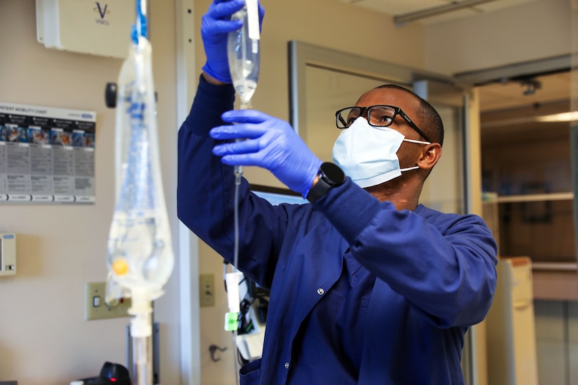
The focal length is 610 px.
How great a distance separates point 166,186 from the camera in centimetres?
233

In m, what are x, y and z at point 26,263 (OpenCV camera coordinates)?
(-0.84, 0.23, 1.95)

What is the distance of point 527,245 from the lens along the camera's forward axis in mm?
5668

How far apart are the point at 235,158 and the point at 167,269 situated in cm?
21

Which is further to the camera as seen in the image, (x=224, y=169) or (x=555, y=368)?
(x=555, y=368)

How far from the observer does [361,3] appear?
3127mm

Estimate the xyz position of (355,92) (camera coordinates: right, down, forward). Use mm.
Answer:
(327, -491, 2986)

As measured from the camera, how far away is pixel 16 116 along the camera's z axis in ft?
6.37

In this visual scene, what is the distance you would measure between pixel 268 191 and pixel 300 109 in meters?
0.71

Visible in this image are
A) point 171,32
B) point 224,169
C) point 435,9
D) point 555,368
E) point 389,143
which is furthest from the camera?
point 555,368

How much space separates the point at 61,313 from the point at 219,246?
1.07 m

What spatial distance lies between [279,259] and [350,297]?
0.59 feet

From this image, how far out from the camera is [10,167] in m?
1.93

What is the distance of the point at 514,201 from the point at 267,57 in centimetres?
390

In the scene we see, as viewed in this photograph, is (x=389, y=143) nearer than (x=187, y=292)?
Yes

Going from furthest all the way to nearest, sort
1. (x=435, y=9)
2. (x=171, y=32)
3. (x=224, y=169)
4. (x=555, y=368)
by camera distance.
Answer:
(x=555, y=368) → (x=435, y=9) → (x=171, y=32) → (x=224, y=169)

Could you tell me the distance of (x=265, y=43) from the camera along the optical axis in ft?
8.80

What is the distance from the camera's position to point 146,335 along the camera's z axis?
0.66 m

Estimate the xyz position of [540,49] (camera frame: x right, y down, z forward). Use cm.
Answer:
(135, -77, 327)

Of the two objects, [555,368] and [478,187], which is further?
[555,368]

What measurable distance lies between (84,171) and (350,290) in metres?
1.23

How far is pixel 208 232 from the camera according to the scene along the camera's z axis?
1142mm

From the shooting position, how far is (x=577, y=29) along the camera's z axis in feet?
9.43
